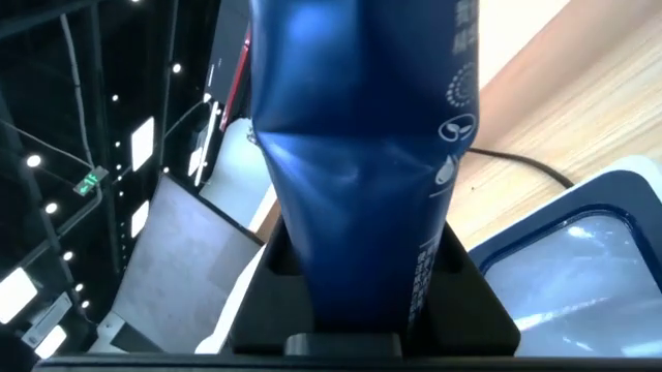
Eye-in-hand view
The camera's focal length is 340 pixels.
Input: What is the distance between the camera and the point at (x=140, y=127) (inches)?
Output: I'd estimate 121.5 in.
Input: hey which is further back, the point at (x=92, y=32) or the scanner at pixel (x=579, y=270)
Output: The point at (x=92, y=32).
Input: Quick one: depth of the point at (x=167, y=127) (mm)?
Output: Roughly 3402 mm.
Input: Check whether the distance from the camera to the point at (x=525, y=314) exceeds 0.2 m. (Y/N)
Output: N
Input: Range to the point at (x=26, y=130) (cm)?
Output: 223.0 cm, roughly.
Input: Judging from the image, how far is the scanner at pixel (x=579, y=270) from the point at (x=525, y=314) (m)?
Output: 0.025 m
